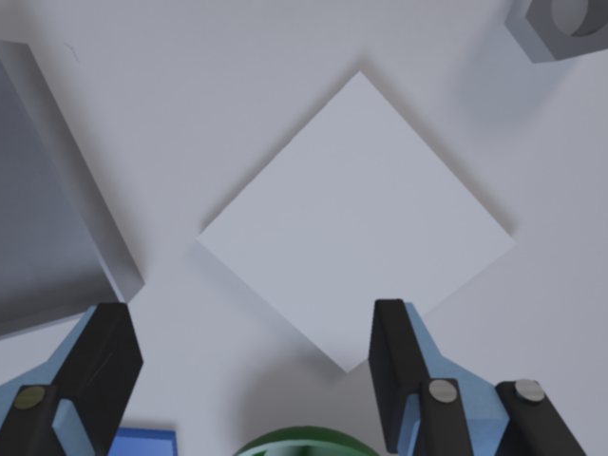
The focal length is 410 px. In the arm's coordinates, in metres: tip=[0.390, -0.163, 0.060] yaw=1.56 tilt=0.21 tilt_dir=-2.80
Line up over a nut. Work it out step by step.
Nut: pixel (558, 46)
Spot straight below the gripper: (284, 226)
Error right in the picture ≈ 0.092 m
Error up in the picture ≈ 0.068 m
Picture right, in the arm's axes = (cos(yaw), sin(yaw)) = (cos(1.56), sin(1.56)) = (0.011, 1.000)
Picture up, in the arm's axes = (-sin(yaw), cos(yaw)) = (-1.000, 0.011)
Move = error right × picture right + error up × picture up = 0.092 × (0.011, 1.000) + 0.068 × (-1.000, 0.011) = (-0.067, 0.093) m
Goal = tip + move = (0.390, -0.163) + (-0.067, 0.093) = (0.323, -0.070) m
Length of the move = √((-0.067)² + 0.093²) = 0.115 m
Lined up to begin with (within 0.02 m)? 0.115 ≥ 0.02, so no
